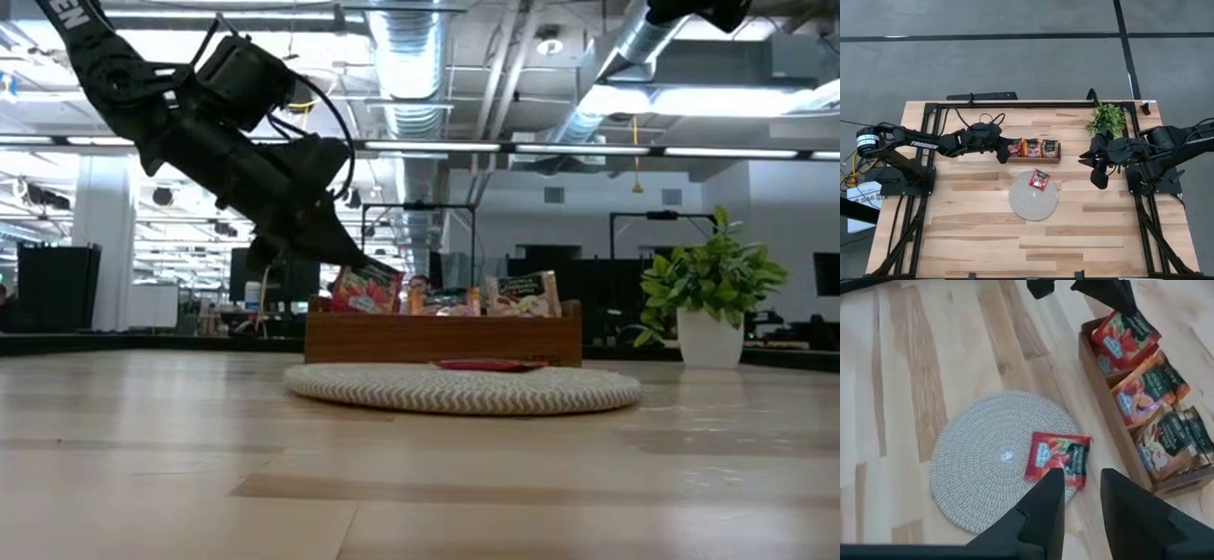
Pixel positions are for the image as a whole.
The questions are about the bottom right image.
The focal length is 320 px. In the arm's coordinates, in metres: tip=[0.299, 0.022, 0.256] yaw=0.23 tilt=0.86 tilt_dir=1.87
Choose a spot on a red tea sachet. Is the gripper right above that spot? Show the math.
Red tea sachet: at (1126, 337)
Where the gripper would land: (1080, 558)
Gap right in the picture ≈ 0.069 m
Gap up in the picture ≈ 0.258 m
Picture right, in the arm's axes = (cos(yaw), sin(yaw)) = (cos(0.23), sin(0.23)) = (0.974, 0.228)
Picture up, in the arm's axes = (-sin(yaw), cos(yaw)) = (-0.228, 0.974)
Move = gap right · picture right + gap up · picture up = 0.069 · (0.974, 0.228) + 0.258 · (-0.228, 0.974) = (0.008, 0.267) m
Target = tip + move = (0.299, 0.022) + (0.008, 0.267) = (0.307, 0.289) m
Distance to move = √(0.008² + 0.267²) = 0.267 m
Lined up (within 0.02 m)? 0.267 ≥ 0.02, so no
